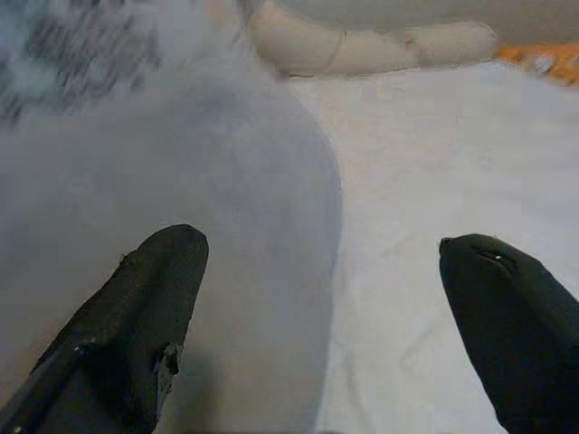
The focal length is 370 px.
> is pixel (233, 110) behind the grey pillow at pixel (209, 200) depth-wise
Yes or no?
yes
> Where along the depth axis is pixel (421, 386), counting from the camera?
Its depth is about 0.286 meters.
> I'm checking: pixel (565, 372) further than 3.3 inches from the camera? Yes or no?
no
